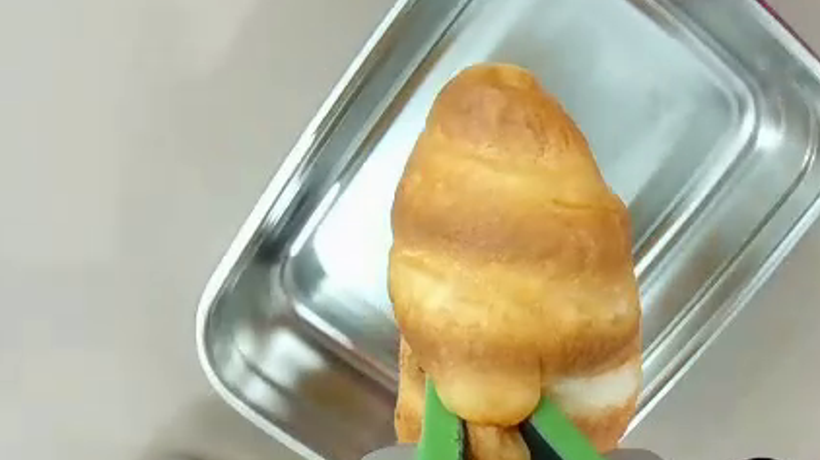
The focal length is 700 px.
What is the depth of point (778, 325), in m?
0.257
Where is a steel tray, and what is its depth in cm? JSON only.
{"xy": [710, 115], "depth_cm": 23.1}
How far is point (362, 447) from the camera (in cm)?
22.4
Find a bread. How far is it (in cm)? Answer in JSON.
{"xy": [512, 270], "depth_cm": 12.2}
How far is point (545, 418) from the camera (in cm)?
12.3
